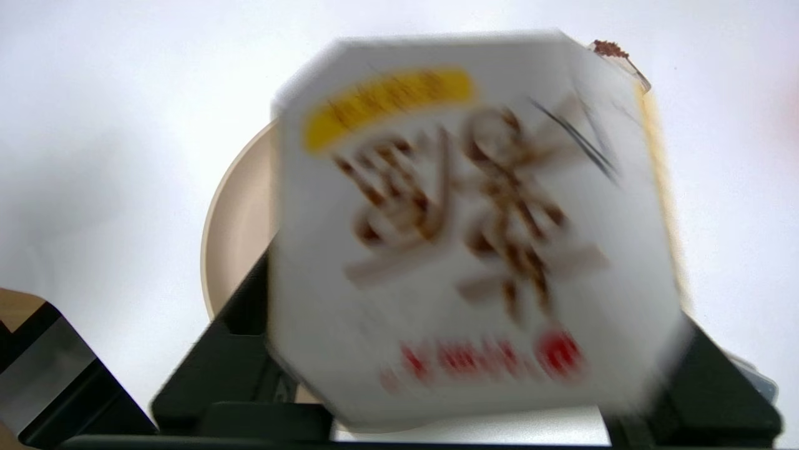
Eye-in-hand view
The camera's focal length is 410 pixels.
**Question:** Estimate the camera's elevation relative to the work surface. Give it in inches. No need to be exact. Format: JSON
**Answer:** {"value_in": 11}

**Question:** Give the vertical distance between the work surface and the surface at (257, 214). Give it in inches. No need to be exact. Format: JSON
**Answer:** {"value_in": 0}

